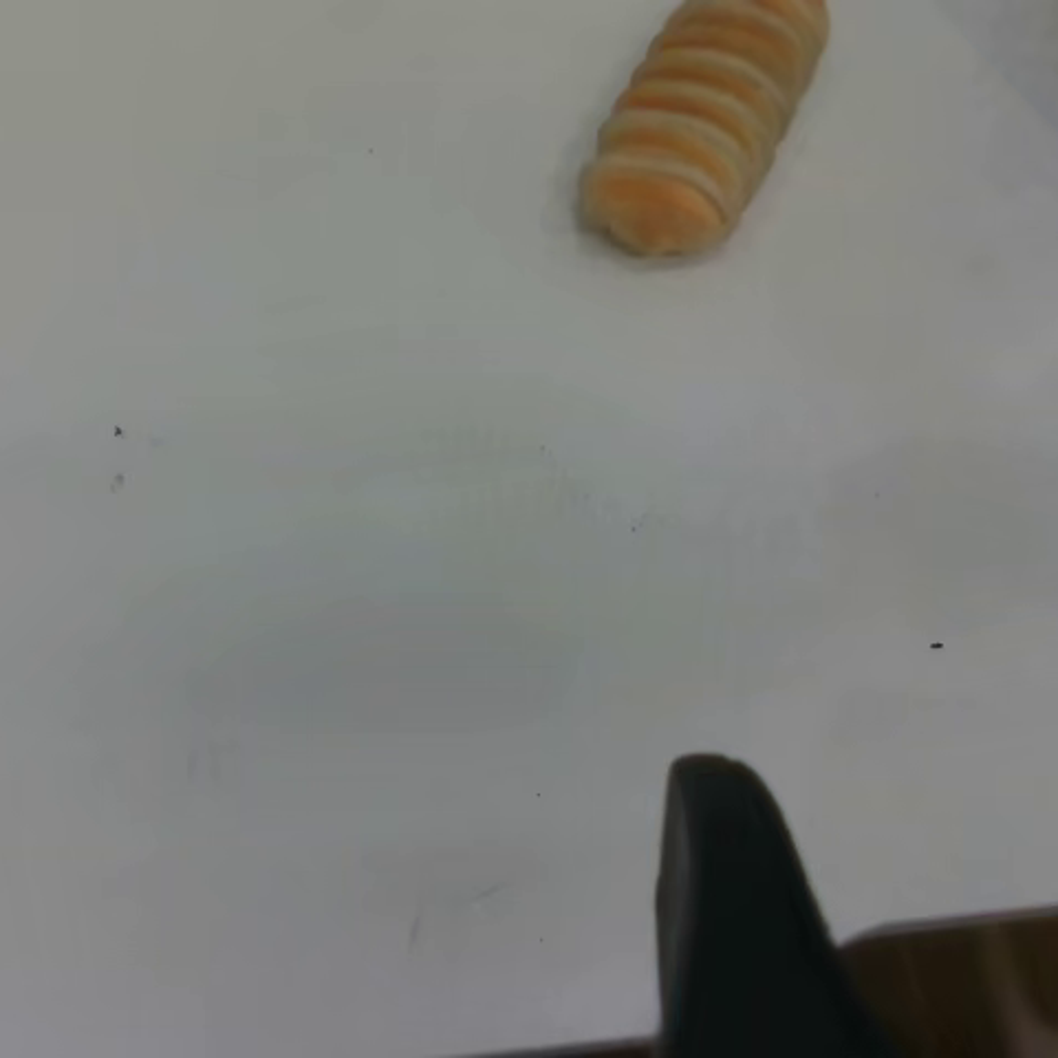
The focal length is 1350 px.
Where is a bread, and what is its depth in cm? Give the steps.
Location: (702, 124)
Endpoints: (631, 79), (777, 152)
Size in the image = sqrt((777 - 631)^2 + (152 - 79)^2) = 163 px
Physical size: about 6.4 cm
Depth = focal length * physical size / size in the image = 1350 * 6.4 / 163 = 53.0 cm
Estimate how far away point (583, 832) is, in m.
0.426
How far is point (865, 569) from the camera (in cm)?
46.7
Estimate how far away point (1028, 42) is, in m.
0.582
